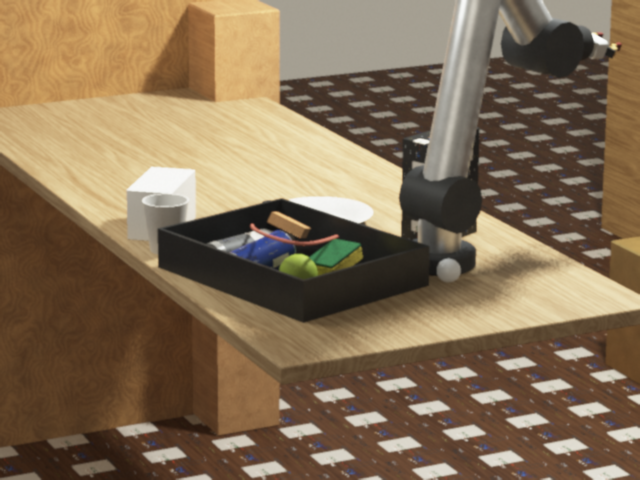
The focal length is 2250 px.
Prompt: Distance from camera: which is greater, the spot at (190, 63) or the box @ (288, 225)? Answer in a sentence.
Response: Between the spot at (190, 63) and the box @ (288, 225), the greater distance from the camera belongs to the spot at (190, 63).

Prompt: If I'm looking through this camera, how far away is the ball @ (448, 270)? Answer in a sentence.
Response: The ball @ (448, 270) is at a depth of 4.02 m.

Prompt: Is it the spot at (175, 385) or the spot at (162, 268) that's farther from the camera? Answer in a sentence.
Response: Depth comparison of the spot at (175, 385) and the spot at (162, 268): the farther is the spot at (175, 385).

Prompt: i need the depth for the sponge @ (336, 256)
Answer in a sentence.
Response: From the lens, the sponge @ (336, 256) is about 4.01 m away.

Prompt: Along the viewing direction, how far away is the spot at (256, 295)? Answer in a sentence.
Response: From where the picture was taken, the spot at (256, 295) is about 3.92 m away.

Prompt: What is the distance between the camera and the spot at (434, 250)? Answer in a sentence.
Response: From the lens, the spot at (434, 250) is about 4.09 m away.

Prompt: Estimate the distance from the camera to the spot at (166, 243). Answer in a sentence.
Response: Looking through the camera, the spot at (166, 243) is about 4.08 m away.

